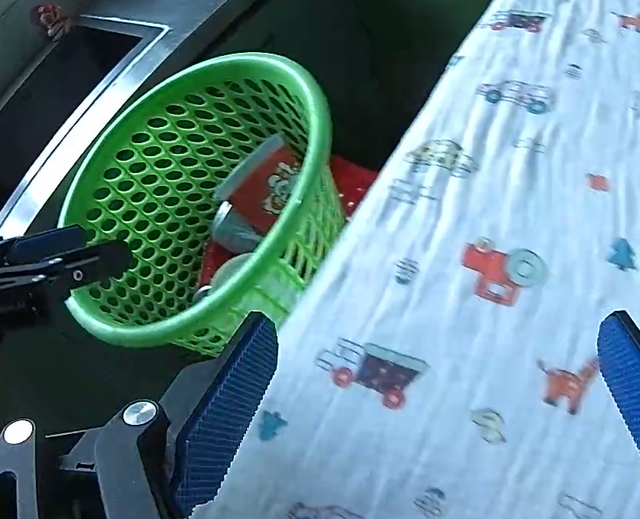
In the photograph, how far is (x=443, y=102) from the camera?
305 mm

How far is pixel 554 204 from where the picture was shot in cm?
24.0

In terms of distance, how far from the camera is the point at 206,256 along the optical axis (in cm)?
49.6

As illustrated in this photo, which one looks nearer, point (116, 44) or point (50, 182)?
point (50, 182)

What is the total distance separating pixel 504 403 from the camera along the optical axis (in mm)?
207

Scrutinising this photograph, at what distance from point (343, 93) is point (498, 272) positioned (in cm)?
62.6

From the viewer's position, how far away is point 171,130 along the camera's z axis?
0.458 m

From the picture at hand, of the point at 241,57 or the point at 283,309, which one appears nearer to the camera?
the point at 283,309

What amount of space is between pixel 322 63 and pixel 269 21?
136mm

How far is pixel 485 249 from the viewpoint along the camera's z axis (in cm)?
24.5

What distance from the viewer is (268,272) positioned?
11.24 inches

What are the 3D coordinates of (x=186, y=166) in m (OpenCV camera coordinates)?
(-0.147, -0.095, 0.492)

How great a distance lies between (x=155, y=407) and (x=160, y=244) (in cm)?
43.5

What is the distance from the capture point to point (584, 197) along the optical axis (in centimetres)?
23.3

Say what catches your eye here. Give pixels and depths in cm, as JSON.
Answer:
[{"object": "red cup", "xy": [271, 188], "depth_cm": 41.3}, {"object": "vehicle-print cloth", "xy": [589, 147], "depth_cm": 24.5}, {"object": "green basket", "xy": [190, 199], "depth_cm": 51.6}]

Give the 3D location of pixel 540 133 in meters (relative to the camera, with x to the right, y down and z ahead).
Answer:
(0.136, -0.078, 0.263)

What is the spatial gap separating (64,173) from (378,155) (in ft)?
2.073

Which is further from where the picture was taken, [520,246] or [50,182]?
[50,182]
